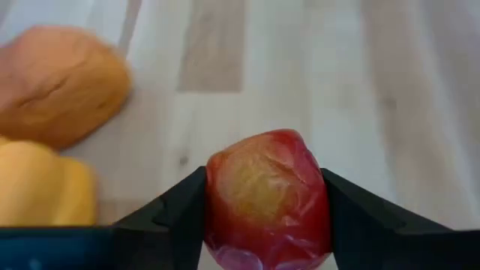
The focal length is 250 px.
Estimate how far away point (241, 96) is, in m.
0.157
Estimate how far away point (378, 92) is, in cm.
15.3
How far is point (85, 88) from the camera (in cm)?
13.5
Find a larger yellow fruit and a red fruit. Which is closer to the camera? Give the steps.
Larger yellow fruit: at (47, 187), depth ≈ 10.3 cm
Red fruit: at (267, 223), depth ≈ 7.8 cm
Depths: 7.8 < 10.3
Closer to the camera: red fruit
